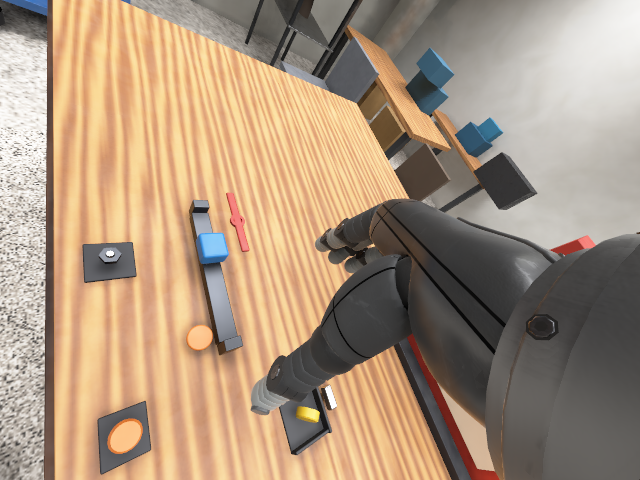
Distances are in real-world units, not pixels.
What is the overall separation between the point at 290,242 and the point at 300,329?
232 millimetres

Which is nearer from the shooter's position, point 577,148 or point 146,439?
point 146,439

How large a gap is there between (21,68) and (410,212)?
2.134m

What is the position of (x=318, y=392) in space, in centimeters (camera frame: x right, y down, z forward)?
(-0.3, 31.0, 52.5)

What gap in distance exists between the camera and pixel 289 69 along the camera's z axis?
6.271ft

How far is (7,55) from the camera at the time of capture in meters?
1.294

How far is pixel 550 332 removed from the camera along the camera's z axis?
0.119ft

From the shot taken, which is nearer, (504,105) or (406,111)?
(406,111)

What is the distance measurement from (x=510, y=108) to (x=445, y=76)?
3.593 feet

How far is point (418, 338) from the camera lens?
6.6cm

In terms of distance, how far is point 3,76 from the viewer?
123.6 cm

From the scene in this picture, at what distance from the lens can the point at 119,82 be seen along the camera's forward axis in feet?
2.122

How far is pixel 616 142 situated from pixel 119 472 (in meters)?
3.669

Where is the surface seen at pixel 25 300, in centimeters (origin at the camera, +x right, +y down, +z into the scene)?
(-105.0, 21.6, 92.0)

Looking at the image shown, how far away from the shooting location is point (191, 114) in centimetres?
73.2

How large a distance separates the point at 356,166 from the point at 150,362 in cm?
98.6

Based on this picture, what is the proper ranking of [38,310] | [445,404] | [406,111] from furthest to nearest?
1. [406,111]
2. [38,310]
3. [445,404]

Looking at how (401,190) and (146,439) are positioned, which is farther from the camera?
(401,190)

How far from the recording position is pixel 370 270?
0.263 feet

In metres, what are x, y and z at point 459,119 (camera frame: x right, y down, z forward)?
(1.751, -1.512, 3.240)

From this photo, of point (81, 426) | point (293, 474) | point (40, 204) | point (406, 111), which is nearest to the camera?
point (81, 426)

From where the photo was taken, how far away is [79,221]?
45.8 cm

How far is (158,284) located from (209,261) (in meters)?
0.096
